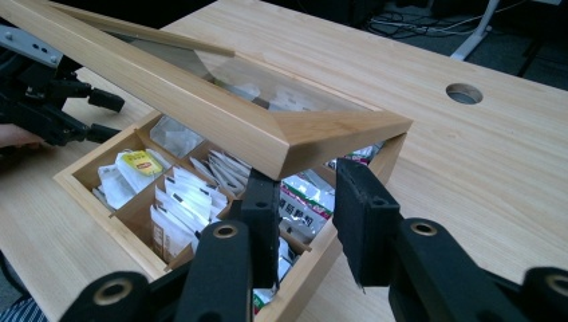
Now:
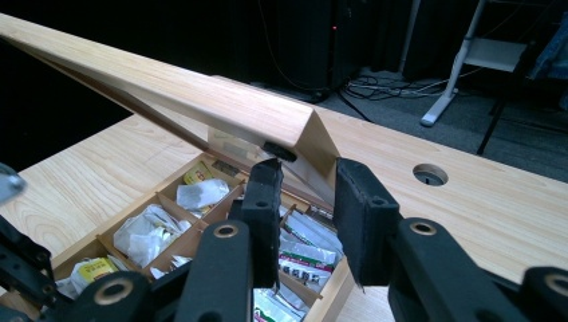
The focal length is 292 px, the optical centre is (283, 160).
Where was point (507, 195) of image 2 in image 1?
[545, 114]
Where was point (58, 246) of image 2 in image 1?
[95, 149]
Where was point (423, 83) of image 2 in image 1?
[453, 20]
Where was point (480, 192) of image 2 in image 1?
[516, 111]
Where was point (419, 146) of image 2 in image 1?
[454, 67]
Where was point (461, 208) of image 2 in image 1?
[494, 125]
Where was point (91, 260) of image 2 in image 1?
[133, 152]
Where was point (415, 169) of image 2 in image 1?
[448, 89]
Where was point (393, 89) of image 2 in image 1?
[419, 26]
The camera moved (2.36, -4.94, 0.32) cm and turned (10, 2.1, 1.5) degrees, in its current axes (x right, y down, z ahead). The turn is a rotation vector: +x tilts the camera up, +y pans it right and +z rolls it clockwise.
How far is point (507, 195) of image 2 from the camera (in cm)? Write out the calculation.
Same point in image 1: (545, 114)
Lens distortion: small
Corrected for the turn = (545, 114) rotated by (-10, -2.1, -1.5) degrees = (522, 160)
Shift in y = 160 - 195 = -35 px
Pixels from centre = 160 - 160 = 0 px
Depth = (focal length · move down - pixels from centre · move ahead) / shift = (292 · (-4.94) - 0 · 0.32) / (-35) = (-1442.48 - 0) / (-35) = -1442.48 / (-35) = 41.2 cm
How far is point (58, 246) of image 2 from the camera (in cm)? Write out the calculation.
Same point in image 1: (95, 149)
Lens distortion: small
Corrected for the turn = (95, 149) rotated by (-10, -2.1, -1.5) degrees = (78, 206)
Shift in y = 206 - 246 = -40 px
Pixels from centre = 206 - 160 = 46 px
Depth = (focal length · move down - pixels from centre · move ahead) / shift = (292 · (-4.94) - 46 · 0.32) / (-40) = (-1442.48 - 14.72) / (-40) = -1457.2 / (-40) = 36.4 cm
